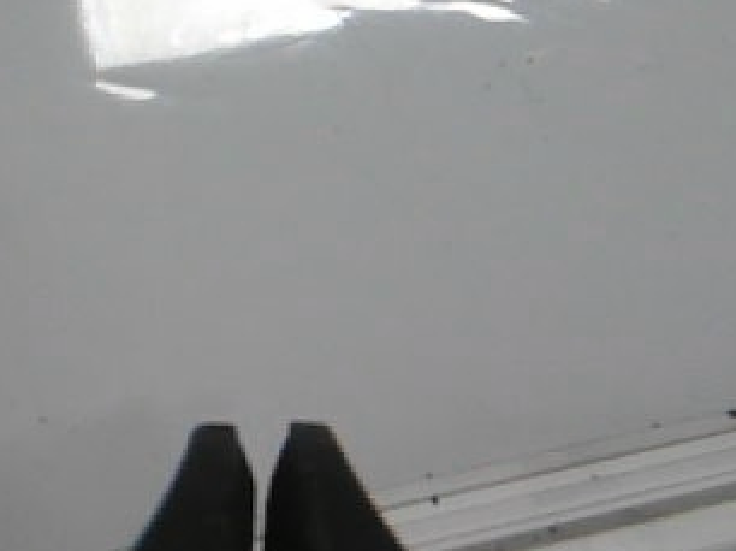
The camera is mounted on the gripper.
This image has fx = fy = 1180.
What's the camera depth reading for pixel <328, 463>?
In this image, the depth of pixel <328, 463> is roughly 106 mm.
quick q: pixel <30, 528> under 320 mm from the cam? True or false?
true
What's the z-distance of pixel <323, 407> from the camera?
The distance between the lens and pixel <323, 407> is 164 mm.
